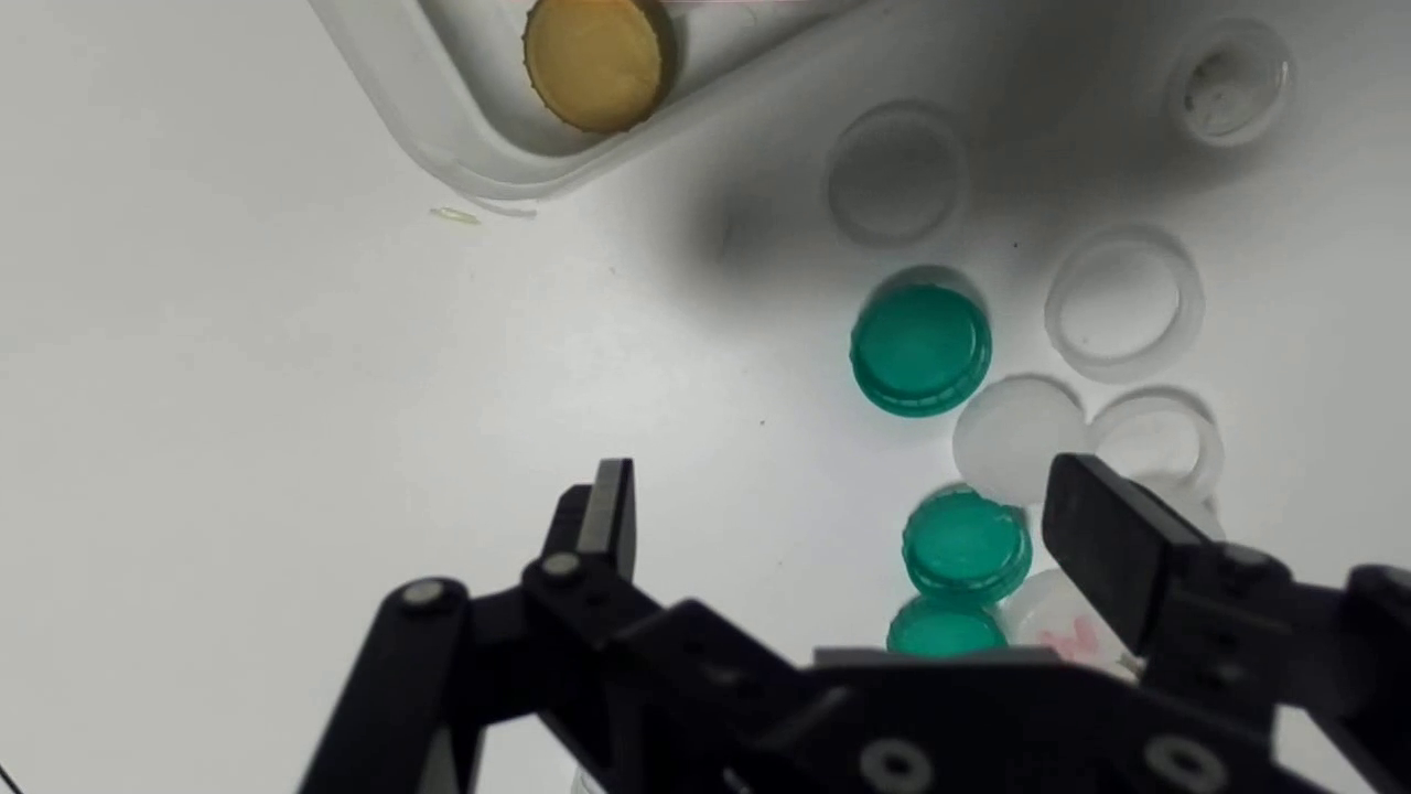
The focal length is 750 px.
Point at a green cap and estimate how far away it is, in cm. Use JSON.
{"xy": [938, 630], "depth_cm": 26.1}
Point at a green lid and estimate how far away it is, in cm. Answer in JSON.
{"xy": [923, 329], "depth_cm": 22.5}
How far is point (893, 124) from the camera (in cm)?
20.8
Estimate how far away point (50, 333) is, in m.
0.247
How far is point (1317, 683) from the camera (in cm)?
10.4
